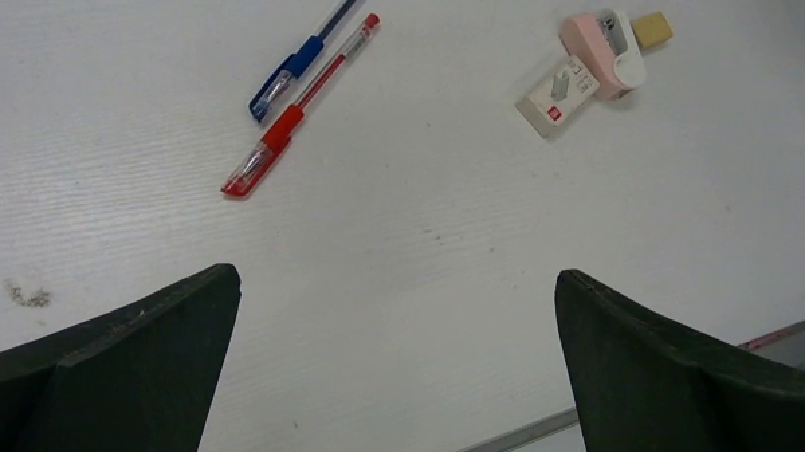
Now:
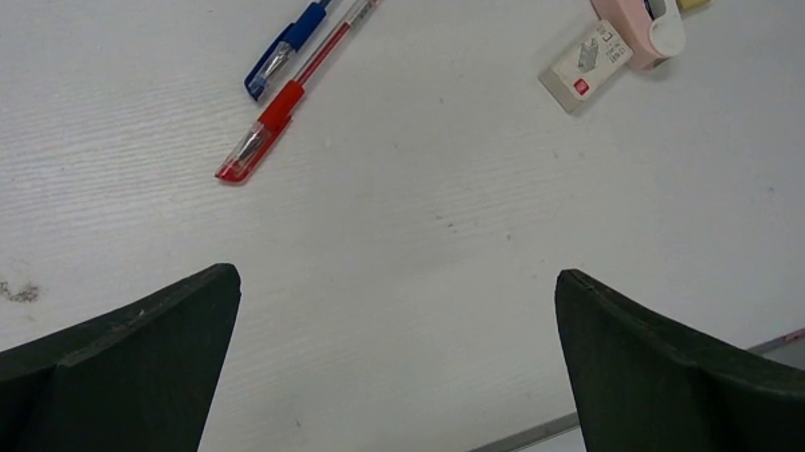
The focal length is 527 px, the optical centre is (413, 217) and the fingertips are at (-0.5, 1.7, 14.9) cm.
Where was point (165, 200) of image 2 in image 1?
[173, 213]
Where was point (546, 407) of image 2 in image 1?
[529, 410]
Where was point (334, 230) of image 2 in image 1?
[330, 242]
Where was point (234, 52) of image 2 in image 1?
[239, 79]
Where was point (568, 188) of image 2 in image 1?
[545, 205]
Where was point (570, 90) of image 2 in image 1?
[545, 116]
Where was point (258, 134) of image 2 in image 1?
[261, 153]
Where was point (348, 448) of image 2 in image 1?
[342, 450]
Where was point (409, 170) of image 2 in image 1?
[399, 187]
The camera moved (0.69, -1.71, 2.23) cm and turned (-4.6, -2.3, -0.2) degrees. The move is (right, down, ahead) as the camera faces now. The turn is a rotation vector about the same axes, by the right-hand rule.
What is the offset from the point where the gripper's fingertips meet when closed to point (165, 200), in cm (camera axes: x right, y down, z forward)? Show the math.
Match in image 1: (173, 213)
Lens distortion: small
Corrected for the turn = (173, 213) rotated by (4.6, 2.3, 0.2) degrees = (197, 170)
Disparity in x = 197 - 165 = 32 px
Pixels from centre = 197 - 413 = -216 px
Depth = (focal length * move right - pixels from centre * move ahead) / disparity = (527 * 0.69 - (-216) * 2.23) / 32 = (363.63 - (-481.68)) / 32 = 845.31 / 32 = 26.4 cm
Right of the camera = (x - centre x) * depth / focal length = (165 - 413) * 26.4 / 527 = -12.4 cm
Down from the camera = (y - centre y) * depth / focal length = (200 - 217) * 26.4 / 527 = -0.9 cm
From the fingertips = (right, down, depth) - fingertips = (-12.4, -0.9, 26.4) - (-0.5, 1.7, 14.9) = (-11.9, -2.6, 11.5) cm
If I closed now, would that point be between the fingertips? no
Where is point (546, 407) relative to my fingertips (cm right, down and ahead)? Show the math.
Match in image 1: (529, 410)
Lens distortion: small
Corrected for the turn = (529, 410) rotated by (4.6, 2.3, 0.2) degrees = (548, 365)
Disparity in y = 365 - 407 = -42 px
Pixels from centre = 365 - 217 = 148 px
Depth = (focal length * move down - pixels from centre * move ahead) / disparity = (527 * (-1.71) - 148 * 2.23) / (-42) = (-901.17 - 330.04) / (-42) = -1231.21 / (-42) = 29.3 cm
Right of the camera = (x - centre x) * depth / focal length = (546 - 413) * 29.3 / 527 = 7.4 cm
Down from the camera = (y - centre y) * depth / focal length = (407 - 217) * 29.3 / 527 = 10.6 cm
From the fingertips = (right, down, depth) - fingertips = (7.4, 10.6, 29.3) - (-0.5, 1.7, 14.9) = (7.9, 8.9, 14.4) cm
If I closed now, would that point be between the fingertips? no
